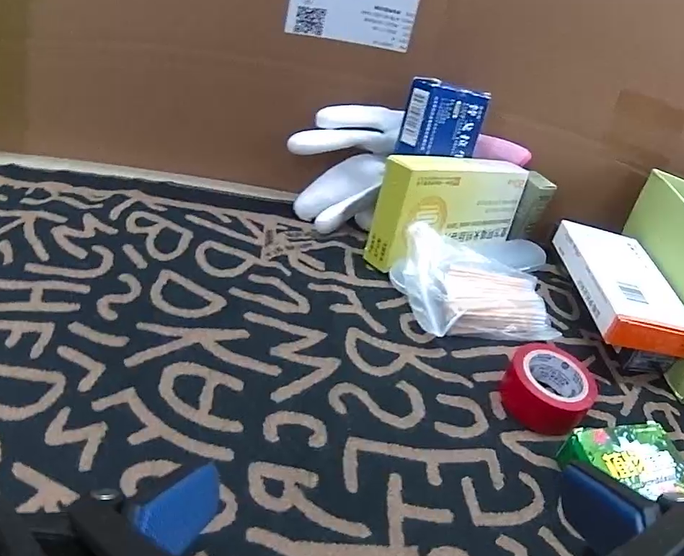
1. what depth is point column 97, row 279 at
~26.1 cm
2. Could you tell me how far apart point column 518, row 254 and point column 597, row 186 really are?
~10.1 cm
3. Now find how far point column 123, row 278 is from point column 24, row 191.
~12.3 cm
